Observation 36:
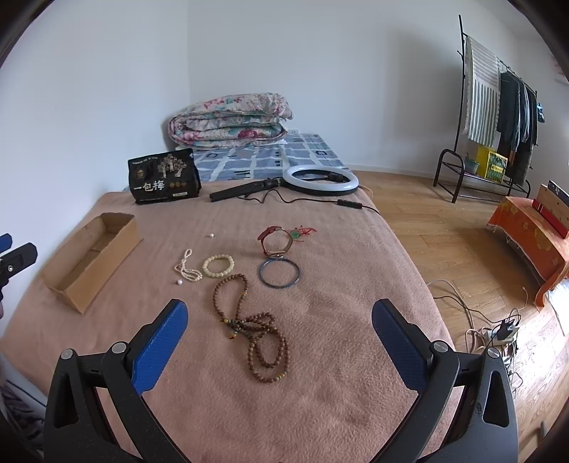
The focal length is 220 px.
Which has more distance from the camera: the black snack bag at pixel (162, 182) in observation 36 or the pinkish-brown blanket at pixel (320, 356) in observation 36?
The black snack bag
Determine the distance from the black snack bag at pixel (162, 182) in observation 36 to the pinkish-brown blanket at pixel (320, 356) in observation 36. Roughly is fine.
Around 627 millimetres
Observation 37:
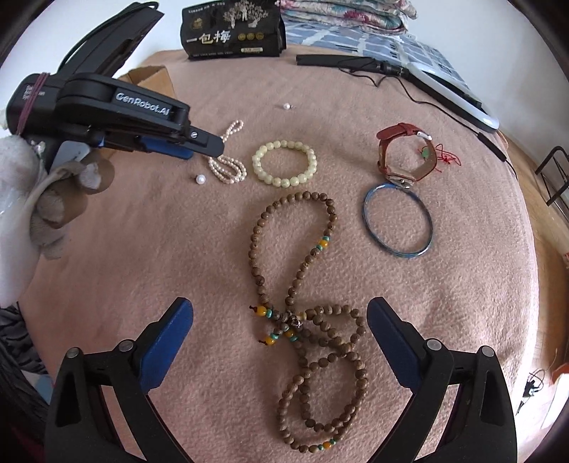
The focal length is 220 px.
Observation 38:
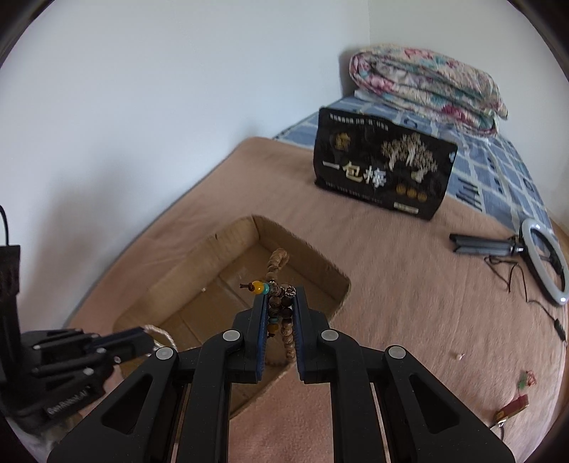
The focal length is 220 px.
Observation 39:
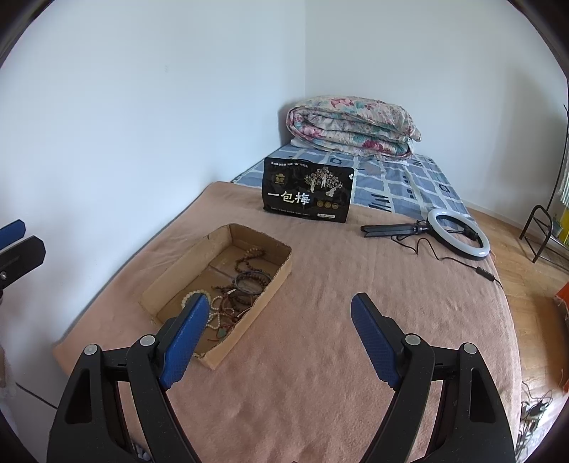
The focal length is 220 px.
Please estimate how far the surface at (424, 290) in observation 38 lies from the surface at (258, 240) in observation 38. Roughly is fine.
Around 254 millimetres
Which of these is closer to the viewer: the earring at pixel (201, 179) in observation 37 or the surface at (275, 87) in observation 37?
The earring at pixel (201, 179) in observation 37
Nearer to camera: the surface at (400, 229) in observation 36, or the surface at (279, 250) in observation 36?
The surface at (279, 250) in observation 36
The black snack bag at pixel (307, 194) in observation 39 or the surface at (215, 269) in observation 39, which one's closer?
The surface at (215, 269) in observation 39
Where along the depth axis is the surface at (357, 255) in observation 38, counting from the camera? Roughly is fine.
Around 305 millimetres
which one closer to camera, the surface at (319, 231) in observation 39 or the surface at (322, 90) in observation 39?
The surface at (319, 231) in observation 39
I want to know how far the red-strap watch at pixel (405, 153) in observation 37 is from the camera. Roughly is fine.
Around 199 millimetres
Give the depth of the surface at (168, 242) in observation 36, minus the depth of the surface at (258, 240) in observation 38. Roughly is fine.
125 millimetres
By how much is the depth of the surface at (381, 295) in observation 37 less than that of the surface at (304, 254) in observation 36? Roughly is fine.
271 millimetres
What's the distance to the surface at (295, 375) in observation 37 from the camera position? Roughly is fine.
Around 120 millimetres
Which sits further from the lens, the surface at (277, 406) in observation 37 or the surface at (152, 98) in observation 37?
The surface at (277, 406) in observation 37
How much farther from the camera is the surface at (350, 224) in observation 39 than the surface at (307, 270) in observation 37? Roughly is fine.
425 millimetres
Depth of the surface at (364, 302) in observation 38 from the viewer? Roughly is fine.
Around 258 millimetres
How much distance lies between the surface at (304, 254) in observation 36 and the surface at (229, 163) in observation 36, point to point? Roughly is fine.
Around 725 millimetres
